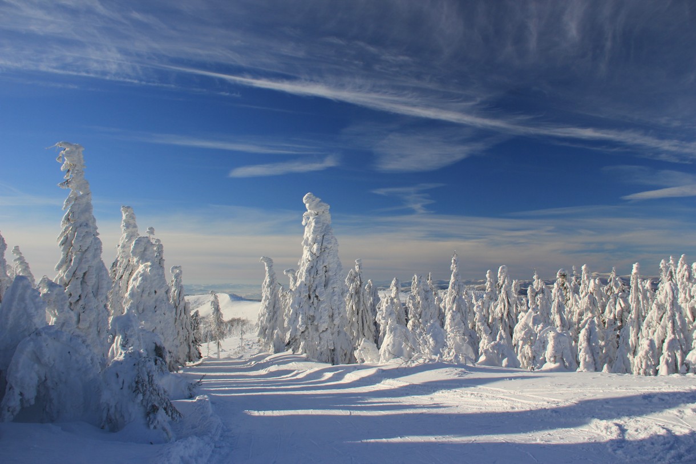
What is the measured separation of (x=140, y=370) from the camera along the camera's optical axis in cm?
963

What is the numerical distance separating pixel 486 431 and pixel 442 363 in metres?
9.44

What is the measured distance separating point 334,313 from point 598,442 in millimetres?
21299

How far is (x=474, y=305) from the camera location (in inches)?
1980

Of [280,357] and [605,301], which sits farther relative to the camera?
[605,301]

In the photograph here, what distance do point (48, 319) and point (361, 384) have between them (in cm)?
1657

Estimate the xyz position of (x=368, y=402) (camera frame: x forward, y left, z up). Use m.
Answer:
(14.77, -0.77, -6.49)

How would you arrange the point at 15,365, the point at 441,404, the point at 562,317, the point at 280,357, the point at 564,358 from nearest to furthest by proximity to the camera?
the point at 15,365 < the point at 441,404 < the point at 564,358 < the point at 280,357 < the point at 562,317

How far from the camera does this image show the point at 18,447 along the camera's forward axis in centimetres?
690

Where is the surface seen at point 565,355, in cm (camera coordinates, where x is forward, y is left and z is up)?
(2666, -1499, -849)

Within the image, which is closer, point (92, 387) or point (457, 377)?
point (92, 387)

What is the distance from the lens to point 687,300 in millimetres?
35781

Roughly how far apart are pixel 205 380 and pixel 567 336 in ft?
87.9

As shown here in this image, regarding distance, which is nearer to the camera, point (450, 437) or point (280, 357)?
point (450, 437)

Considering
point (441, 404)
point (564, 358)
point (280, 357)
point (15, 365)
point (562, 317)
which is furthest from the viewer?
point (562, 317)

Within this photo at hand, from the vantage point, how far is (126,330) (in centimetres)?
1200

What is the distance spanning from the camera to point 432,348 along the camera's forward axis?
25984 millimetres

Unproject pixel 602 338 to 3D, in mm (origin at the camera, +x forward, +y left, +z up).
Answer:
(35531, -23387, -9795)

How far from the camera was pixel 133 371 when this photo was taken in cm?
959

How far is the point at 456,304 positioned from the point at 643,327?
1651 cm

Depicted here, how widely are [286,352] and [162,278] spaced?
12.4 metres

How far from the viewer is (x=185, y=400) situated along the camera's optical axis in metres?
14.0

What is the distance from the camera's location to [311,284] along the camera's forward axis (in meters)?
29.1
